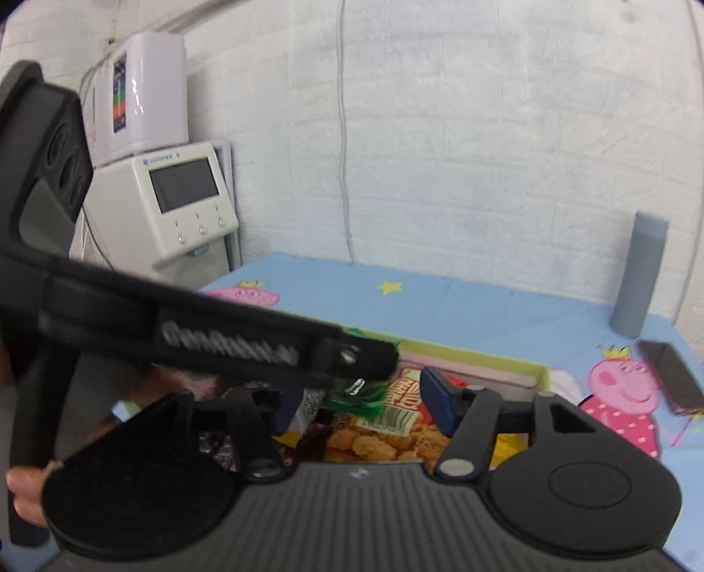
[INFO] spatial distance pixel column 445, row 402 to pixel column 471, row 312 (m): 0.392
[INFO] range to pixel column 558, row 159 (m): 0.421
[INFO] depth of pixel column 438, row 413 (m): 0.110
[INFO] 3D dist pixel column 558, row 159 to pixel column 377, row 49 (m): 0.359
